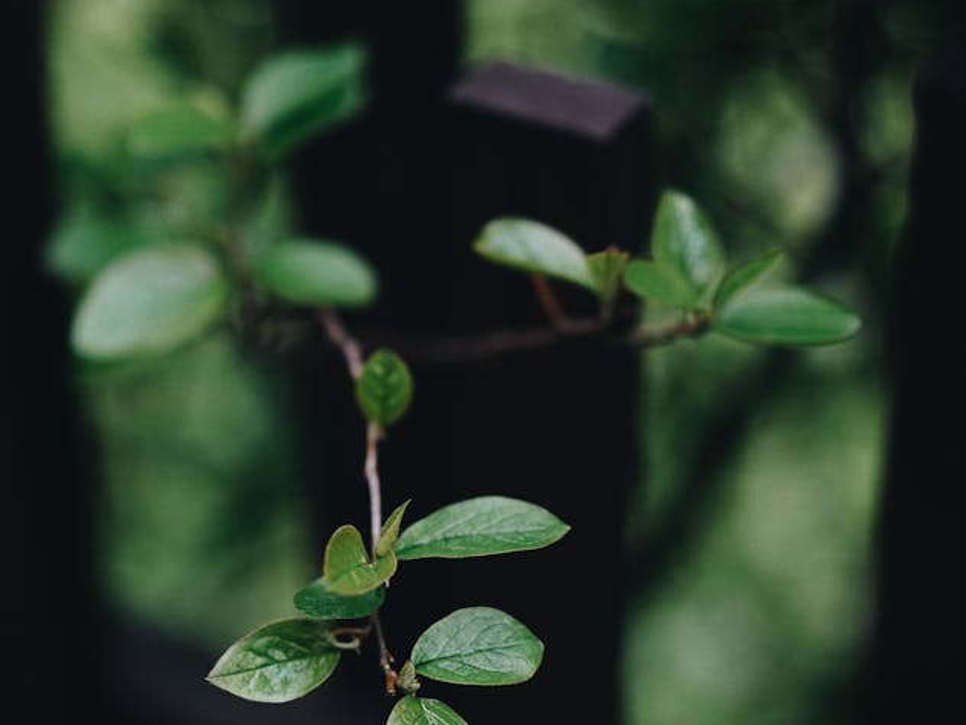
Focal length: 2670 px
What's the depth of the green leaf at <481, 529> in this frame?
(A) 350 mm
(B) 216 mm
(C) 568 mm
C
